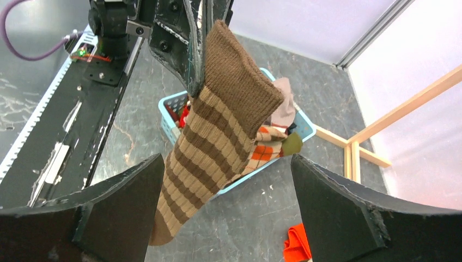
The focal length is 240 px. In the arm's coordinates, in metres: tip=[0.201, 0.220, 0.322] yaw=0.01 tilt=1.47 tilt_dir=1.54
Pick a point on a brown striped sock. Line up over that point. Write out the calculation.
Brown striped sock: at (239, 98)
Going straight down, the gripper lands at: (227, 158)
Gap right in the image ≈ -0.007 m (measured in the arm's xy plane; from this camera angle, the point appears right of the landing spot)
Gap up in the image ≈ 0.013 m
Image right, in the arm's axes = (cos(yaw), sin(yaw)) = (cos(0.01), sin(0.01)) = (1.000, 0.010)
Image up, in the arm's axes = (-sin(yaw), cos(yaw)) = (-0.010, 1.000)
Move = gap right × image right + gap up × image up = -0.007 × (1.000, 0.010) + 0.013 × (-0.010, 1.000) = (-0.007, 0.013) m
New position = tip + move = (0.201, 0.220) + (-0.007, 0.013) = (0.194, 0.233) m
Distance to move = √((-0.007)² + 0.013²) = 0.015 m
Lined up before moving (within 0.02 m)? 0.015 < 0.02, so yes
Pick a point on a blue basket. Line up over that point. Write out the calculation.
Blue basket: at (175, 100)
Going straight down, the gripper lands at: (227, 158)
Gap right in the image ≈ -0.022 m
Gap up in the image ≈ 0.234 m
Image right, in the arm's axes = (cos(yaw), sin(yaw)) = (cos(0.01), sin(0.01)) = (1.000, 0.010)
Image up, in the arm's axes = (-sin(yaw), cos(yaw)) = (-0.010, 1.000)
Move = gap right × image right + gap up × image up = -0.022 × (1.000, 0.010) + 0.234 × (-0.010, 1.000) = (-0.024, 0.234) m
New position = tip + move = (0.201, 0.220) + (-0.024, 0.234) = (0.177, 0.454) m
Distance to move = √((-0.024)² + 0.234²) = 0.235 m
Lined up before moving (within 0.02 m)? 0.235 ≥ 0.02, so no
